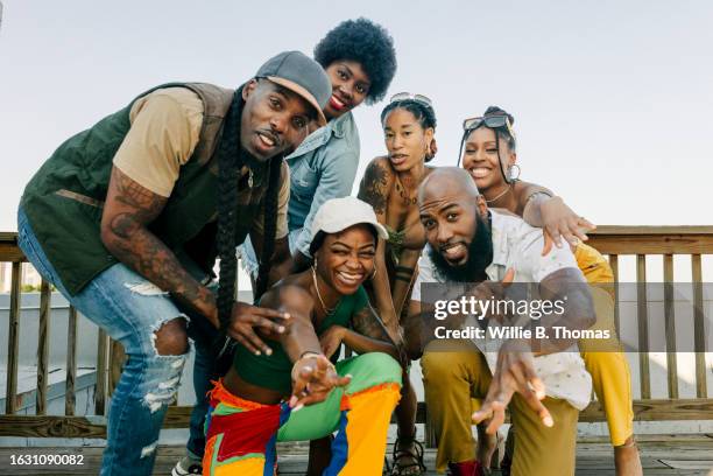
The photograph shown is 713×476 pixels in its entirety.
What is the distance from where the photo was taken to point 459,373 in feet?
7.32

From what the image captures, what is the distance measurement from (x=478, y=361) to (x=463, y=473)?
453 mm

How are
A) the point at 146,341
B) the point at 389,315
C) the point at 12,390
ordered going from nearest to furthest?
the point at 146,341 < the point at 389,315 < the point at 12,390

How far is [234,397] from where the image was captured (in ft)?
6.83

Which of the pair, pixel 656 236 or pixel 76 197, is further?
pixel 656 236

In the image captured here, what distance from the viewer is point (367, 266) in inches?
81.7

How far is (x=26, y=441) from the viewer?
4.27 metres

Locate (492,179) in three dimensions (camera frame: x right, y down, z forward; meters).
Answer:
(0.64, -0.28, 2.56)

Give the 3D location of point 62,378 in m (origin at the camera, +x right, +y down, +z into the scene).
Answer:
(-3.13, 1.49, 5.79)

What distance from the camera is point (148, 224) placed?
6.07 feet

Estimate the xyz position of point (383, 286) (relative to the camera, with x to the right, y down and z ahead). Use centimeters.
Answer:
(13, 23, 259)

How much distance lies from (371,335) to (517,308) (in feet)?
1.97

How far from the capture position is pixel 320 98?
6.64 feet

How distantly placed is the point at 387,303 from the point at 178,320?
1070 mm

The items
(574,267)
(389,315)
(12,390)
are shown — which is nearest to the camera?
(574,267)

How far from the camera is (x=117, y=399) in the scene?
1721 mm

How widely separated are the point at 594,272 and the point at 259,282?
1.49 meters

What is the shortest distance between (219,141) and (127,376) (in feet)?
2.72

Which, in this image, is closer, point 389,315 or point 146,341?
point 146,341

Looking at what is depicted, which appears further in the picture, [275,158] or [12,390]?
[12,390]

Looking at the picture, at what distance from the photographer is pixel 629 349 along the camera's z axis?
3.42 m

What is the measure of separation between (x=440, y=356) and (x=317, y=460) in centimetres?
71

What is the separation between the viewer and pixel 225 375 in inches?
88.4
